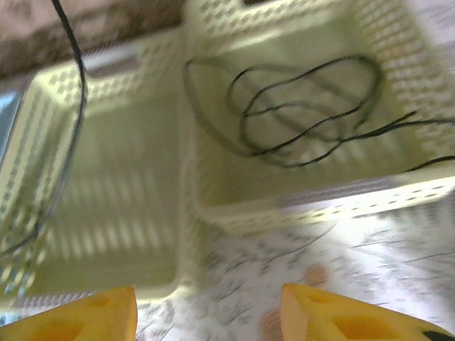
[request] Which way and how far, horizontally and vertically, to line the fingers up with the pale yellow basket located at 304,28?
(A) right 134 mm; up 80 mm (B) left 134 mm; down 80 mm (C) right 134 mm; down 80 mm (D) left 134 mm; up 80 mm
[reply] A
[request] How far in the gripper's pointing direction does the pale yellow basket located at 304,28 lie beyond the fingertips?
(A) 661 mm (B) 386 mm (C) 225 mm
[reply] B
